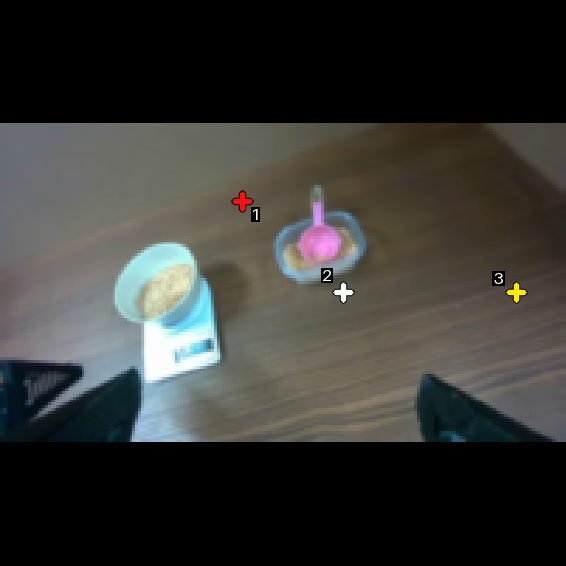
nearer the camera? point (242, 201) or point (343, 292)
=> point (343, 292)
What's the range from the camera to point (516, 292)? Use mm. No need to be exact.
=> 478
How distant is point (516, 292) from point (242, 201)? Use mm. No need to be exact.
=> 600
